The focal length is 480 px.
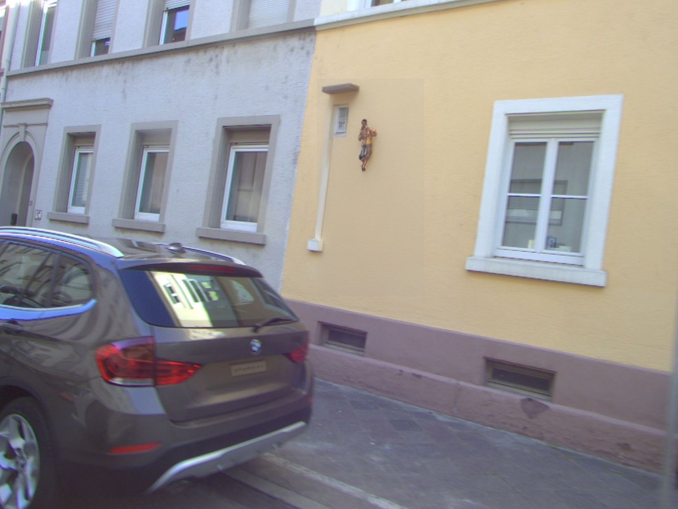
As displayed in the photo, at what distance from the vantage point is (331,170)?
681cm

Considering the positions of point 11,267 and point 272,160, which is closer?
point 11,267

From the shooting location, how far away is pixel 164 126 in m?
8.91

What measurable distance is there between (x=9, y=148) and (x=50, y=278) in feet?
34.7

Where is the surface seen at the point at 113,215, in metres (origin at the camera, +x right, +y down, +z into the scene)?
(-4.26, -0.70, 9.50)

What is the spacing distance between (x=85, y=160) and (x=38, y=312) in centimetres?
855

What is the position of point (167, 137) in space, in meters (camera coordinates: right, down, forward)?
(-3.10, -2.04, 9.09)

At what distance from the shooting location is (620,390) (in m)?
4.52

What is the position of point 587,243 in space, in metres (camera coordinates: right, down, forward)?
(2.71, -0.11, 5.09)

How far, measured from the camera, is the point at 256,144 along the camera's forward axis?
25.9 ft

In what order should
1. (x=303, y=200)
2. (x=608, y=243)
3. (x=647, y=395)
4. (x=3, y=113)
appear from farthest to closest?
(x=3, y=113)
(x=303, y=200)
(x=608, y=243)
(x=647, y=395)

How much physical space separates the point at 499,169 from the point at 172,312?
3.95 metres

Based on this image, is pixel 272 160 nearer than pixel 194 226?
Yes

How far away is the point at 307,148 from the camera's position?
7.11 m

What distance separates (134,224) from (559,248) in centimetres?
720

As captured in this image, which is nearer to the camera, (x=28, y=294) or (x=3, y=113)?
(x=28, y=294)

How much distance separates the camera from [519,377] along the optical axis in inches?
207

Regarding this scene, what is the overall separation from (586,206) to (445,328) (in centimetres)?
215

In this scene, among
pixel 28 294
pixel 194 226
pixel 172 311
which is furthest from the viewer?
pixel 194 226

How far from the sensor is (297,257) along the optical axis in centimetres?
699

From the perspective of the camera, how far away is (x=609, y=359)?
4.66 metres

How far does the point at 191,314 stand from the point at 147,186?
20.4ft

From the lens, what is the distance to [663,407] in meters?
4.33
